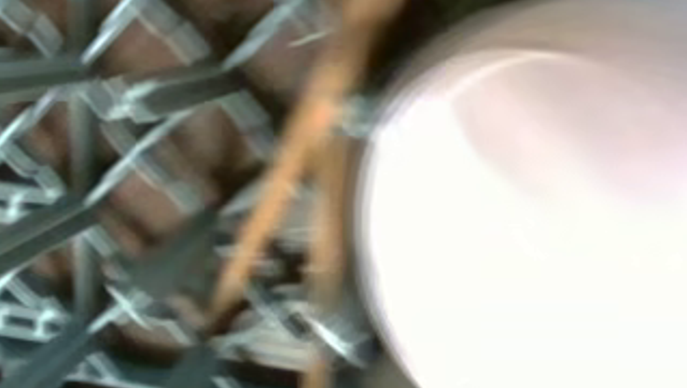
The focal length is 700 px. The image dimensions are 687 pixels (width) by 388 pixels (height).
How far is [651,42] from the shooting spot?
137 mm

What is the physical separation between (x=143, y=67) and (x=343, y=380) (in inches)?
5.16

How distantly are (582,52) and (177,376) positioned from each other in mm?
169

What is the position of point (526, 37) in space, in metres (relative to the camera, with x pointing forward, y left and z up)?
(0.149, -0.035, 0.030)

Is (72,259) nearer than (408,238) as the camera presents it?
No

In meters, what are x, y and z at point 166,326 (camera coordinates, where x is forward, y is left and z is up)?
(0.266, 0.069, -0.052)

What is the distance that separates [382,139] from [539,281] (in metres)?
0.05

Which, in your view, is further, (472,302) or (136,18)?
(136,18)

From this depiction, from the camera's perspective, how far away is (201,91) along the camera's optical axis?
21.3 centimetres

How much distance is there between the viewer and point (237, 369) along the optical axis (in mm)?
268

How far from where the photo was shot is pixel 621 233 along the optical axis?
0.457 ft

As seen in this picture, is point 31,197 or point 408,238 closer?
point 408,238

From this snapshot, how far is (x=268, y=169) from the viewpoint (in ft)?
0.79

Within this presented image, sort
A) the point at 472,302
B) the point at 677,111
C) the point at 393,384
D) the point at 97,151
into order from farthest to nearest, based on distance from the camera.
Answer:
1. the point at 97,151
2. the point at 393,384
3. the point at 472,302
4. the point at 677,111

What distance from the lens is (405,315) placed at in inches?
6.88

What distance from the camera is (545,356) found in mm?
154

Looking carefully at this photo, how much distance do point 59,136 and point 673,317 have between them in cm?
20.5

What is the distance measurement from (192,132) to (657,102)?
0.15 meters

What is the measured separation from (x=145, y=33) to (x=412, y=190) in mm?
123

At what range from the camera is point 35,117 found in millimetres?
249

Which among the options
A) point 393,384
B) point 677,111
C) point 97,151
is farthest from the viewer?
point 97,151

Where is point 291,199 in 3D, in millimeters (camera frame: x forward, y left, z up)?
(248, 19, -2)

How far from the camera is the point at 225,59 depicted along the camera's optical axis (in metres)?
0.24
